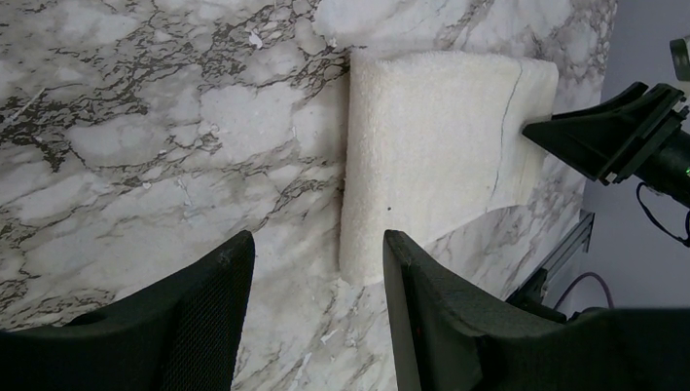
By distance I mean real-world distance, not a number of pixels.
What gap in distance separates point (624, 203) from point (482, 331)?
853 millimetres

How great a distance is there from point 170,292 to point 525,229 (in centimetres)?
57.7

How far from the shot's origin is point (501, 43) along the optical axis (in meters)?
0.405

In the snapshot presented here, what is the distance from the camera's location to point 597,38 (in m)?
0.597

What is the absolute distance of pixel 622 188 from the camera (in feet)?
2.485

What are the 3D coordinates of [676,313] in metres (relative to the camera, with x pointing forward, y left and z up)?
(0.035, -0.027, -0.010)

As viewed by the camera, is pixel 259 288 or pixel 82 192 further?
pixel 259 288

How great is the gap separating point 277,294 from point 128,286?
9.9cm

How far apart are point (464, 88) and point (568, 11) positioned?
28.0 centimetres

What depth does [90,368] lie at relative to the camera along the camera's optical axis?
0.050 meters

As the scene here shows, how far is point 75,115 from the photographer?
16.8 cm

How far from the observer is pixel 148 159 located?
0.637ft

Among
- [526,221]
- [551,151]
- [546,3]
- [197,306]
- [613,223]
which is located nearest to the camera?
[197,306]

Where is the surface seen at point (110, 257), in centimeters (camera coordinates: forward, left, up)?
(19.4, 10.9, -2.9)

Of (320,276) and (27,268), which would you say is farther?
(320,276)

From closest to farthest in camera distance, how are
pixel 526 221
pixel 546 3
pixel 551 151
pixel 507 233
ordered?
pixel 551 151
pixel 546 3
pixel 507 233
pixel 526 221

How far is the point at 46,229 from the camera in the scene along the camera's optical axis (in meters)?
0.171

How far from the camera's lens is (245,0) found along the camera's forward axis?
0.679 ft

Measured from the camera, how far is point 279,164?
251 mm

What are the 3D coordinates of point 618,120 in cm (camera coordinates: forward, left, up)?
(38.8, -25.2, 6.9)

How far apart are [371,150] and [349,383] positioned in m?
0.219

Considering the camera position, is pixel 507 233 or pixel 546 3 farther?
pixel 507 233

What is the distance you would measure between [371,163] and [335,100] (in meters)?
0.046
